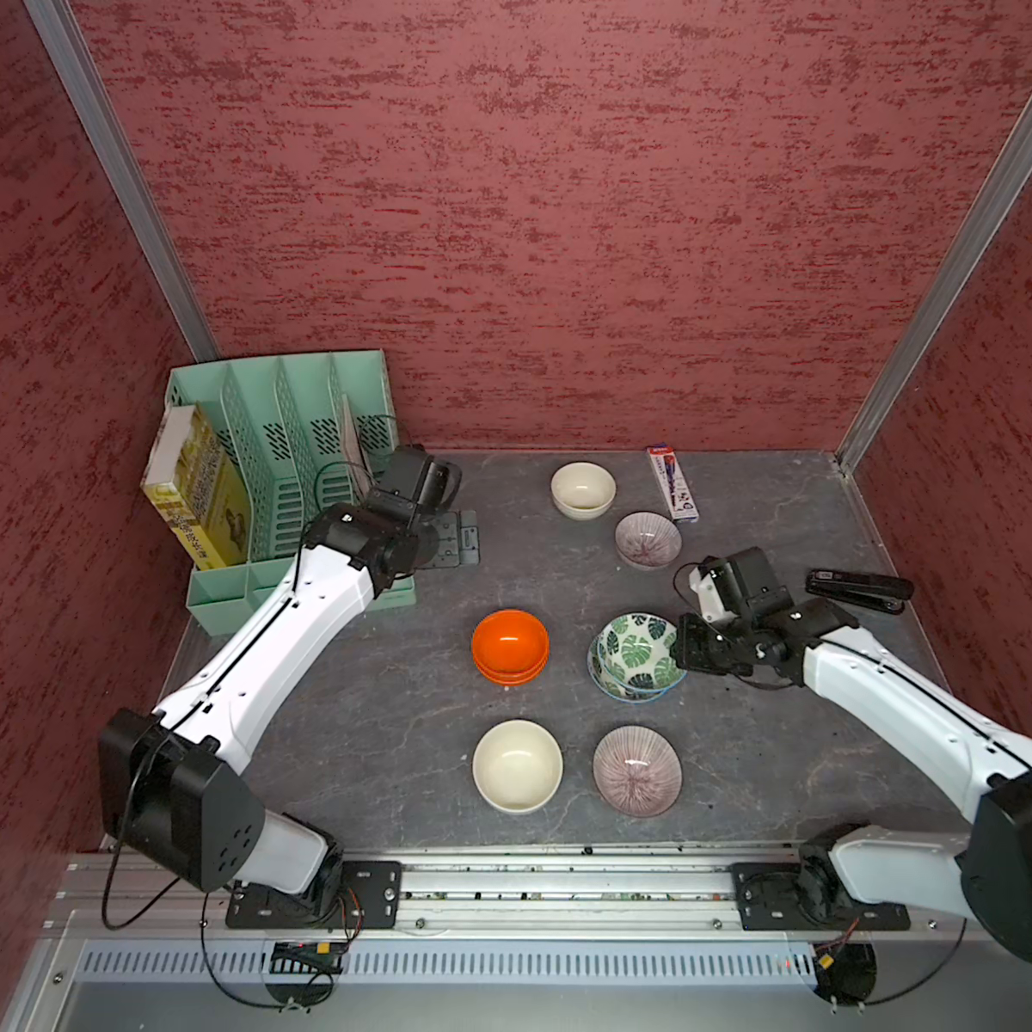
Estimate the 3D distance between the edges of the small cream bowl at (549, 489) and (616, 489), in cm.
12.1
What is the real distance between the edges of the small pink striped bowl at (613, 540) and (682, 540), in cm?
11.6
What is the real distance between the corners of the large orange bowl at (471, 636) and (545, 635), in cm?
11.6
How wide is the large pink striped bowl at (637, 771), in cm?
11.5
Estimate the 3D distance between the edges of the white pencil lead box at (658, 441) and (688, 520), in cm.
18.6
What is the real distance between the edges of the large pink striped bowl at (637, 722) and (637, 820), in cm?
11.8
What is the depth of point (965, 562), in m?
0.948
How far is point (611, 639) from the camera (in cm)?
87.2
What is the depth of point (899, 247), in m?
0.946
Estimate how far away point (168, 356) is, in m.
0.979
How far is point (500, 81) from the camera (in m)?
0.767
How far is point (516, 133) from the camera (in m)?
0.812
